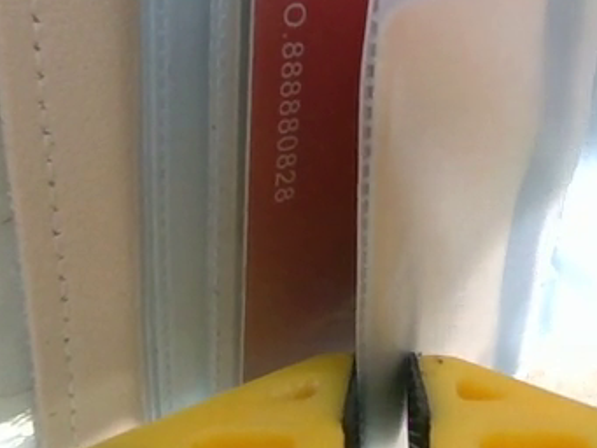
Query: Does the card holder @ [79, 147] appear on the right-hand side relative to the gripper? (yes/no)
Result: No
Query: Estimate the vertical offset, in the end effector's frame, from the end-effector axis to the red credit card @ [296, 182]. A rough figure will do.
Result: 0.03 meters up
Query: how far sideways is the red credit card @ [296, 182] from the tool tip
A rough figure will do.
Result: 0.01 meters left
